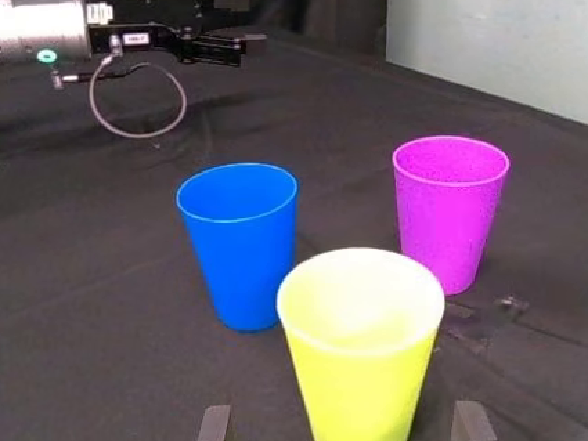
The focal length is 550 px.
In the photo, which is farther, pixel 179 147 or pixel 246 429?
pixel 179 147

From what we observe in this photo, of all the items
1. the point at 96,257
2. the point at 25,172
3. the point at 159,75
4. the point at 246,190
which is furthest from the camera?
the point at 159,75

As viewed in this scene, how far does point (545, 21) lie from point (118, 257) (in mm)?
740

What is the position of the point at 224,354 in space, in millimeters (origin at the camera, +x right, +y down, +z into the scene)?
(-38, 74, 300)

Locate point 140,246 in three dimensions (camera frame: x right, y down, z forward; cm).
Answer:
(-11.2, 1.9, 39.9)

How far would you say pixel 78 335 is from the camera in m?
0.322

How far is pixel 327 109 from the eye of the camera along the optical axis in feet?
2.001

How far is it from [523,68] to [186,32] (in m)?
0.619

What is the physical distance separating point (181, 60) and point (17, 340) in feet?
0.926

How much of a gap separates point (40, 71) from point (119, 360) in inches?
25.19

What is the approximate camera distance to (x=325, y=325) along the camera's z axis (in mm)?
232

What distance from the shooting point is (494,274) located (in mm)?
344

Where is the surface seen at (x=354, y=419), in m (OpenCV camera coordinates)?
(0.023, 0.076, 0.203)

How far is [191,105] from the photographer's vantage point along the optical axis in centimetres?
64.8

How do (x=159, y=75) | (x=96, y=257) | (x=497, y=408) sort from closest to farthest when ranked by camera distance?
(x=497, y=408) → (x=96, y=257) → (x=159, y=75)

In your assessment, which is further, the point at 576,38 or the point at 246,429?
the point at 576,38

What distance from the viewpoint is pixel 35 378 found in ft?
0.964

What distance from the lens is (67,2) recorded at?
0.457 m

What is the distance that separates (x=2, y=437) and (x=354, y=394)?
0.183 meters

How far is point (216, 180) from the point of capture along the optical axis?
31.5cm

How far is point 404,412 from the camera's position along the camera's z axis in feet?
0.691

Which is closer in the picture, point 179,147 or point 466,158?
point 466,158

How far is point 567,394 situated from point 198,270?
0.234 meters
